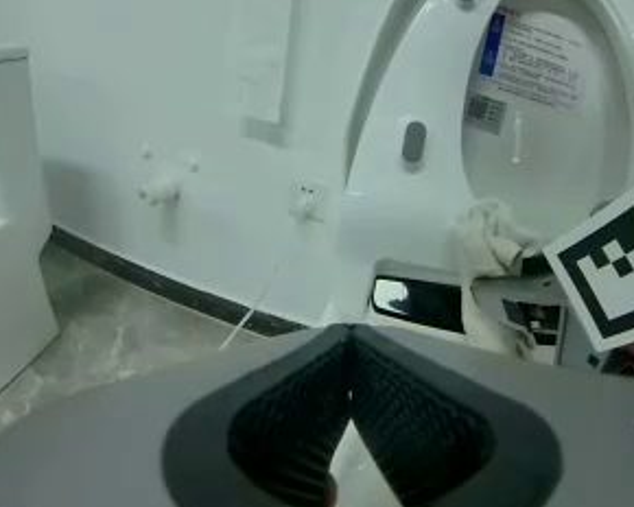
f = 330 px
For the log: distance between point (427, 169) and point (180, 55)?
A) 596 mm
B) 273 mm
A)
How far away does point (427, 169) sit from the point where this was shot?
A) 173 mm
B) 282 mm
B)
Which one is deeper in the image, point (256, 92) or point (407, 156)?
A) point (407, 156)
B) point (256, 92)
B)
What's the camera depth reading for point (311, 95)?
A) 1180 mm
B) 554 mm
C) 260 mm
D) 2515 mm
B)
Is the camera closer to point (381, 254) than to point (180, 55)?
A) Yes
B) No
A)
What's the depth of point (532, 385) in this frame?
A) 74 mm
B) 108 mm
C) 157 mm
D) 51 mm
A)
